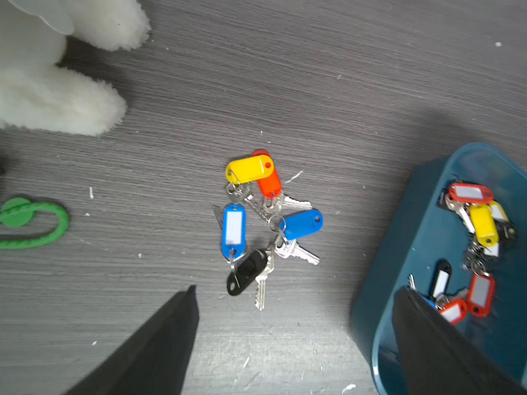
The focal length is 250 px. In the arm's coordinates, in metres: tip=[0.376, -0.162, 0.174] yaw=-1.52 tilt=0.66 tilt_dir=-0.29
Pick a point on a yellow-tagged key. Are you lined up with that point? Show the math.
Yellow-tagged key: pixel (251, 169)
Going straight down, the gripper lands at: (249, 244)
Error right in the image ≈ 0.000 m
Error up in the image ≈ 0.071 m
Image right, in the arm's axes = (cos(yaw), sin(yaw)) = (cos(-1.52), sin(-1.52)) = (0.051, -0.999)
Image up, in the arm's axes = (-sin(yaw), cos(yaw)) = (0.999, 0.051)
Move = error right * image right + error up * image up = 0.000 * (0.051, -0.999) + 0.071 * (0.999, 0.051) = (0.071, 0.004) m
New position = tip + move = (0.376, -0.162) + (0.071, 0.004) = (0.447, -0.158) m
Distance to move = sqrt(0.071^2 + 0.004^2) = 0.071 m
Lined up (within 0.02 m)? 0.071 >= 0.02, so no
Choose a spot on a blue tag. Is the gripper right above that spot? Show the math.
Blue tag: pixel (302, 224)
Going straight down, the gripper lands at: (249, 244)
Error right in the image ≈ 0.054 m
Error up in the image ≈ 0.018 m
Image right, in the arm's axes = (cos(yaw), sin(yaw)) = (cos(-1.52), sin(-1.52)) = (0.051, -0.999)
Image up, in the arm's axes = (-sin(yaw), cos(yaw)) = (0.999, 0.051)
Move = error right * image right + error up * image up = 0.054 * (0.051, -0.999) + 0.018 * (0.999, 0.051) = (0.021, -0.053) m
New position = tip + move = (0.376, -0.162) + (0.021, -0.053) = (0.397, -0.215) m
Distance to move = sqrt(0.021^2 + (-0.053)^2) = 0.057 m
Lined up (within 0.02 m)? 0.057 >= 0.02, so no
